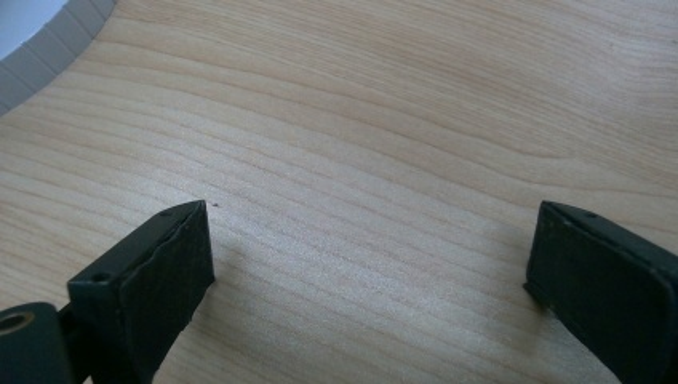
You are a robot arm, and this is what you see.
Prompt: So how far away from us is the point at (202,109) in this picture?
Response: About 4.9 inches

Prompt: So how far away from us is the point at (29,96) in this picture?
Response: About 5.0 inches

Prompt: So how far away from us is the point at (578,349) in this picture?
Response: About 3.6 inches

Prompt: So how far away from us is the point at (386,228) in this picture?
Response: About 4.1 inches

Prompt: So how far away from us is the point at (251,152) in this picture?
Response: About 4.6 inches

